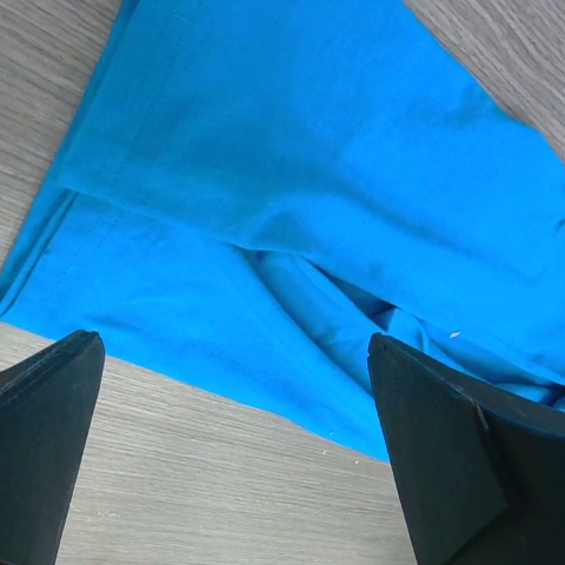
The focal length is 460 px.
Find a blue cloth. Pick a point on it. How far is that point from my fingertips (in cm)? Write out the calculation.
Where the fingertips would meet: pixel (234, 341), depth ≈ 14.9 cm
Blue cloth: pixel (284, 181), depth ≈ 19.5 cm
Ahead = object depth - fingertip depth = 19.5 - 14.9 = 4.6 cm
Right of the fingertips ≈ 2.0 cm
Down from the fingertips ≈ -6.2 cm
Distance = √(ahead² + right² + down²) = √(4.6² + 2.0² + (-6.2)²) = 8.0 cm
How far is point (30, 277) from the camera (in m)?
0.187
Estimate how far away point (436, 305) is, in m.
0.270
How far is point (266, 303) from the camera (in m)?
0.232
